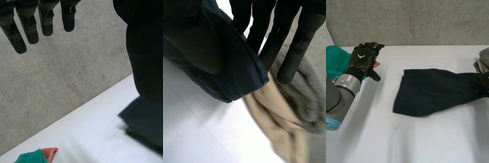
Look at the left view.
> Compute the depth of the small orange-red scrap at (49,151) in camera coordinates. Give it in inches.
13.5 inches.
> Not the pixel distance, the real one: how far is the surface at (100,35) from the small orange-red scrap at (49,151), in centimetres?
62.0 centimetres.
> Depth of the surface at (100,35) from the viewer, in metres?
0.740 metres.
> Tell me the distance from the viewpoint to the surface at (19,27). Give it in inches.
22.5 inches.
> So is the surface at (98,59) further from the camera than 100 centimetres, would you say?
No.
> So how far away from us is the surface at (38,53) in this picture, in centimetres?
60.2 centimetres.
